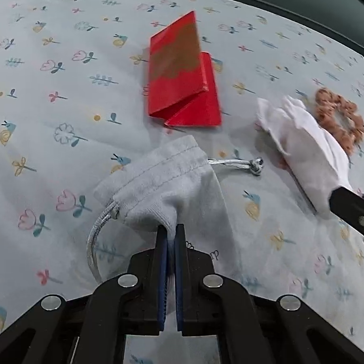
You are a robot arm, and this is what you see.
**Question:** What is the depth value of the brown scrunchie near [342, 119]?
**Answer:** It's 230 millimeters away.

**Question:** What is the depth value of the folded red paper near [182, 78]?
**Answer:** It's 163 millimeters away.

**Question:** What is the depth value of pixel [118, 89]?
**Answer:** It's 188 millimeters away.

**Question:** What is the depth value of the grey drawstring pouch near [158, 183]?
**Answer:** It's 127 millimeters away.

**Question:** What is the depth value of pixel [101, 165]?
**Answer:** It's 164 millimeters away.

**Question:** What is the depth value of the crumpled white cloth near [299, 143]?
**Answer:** It's 175 millimeters away.

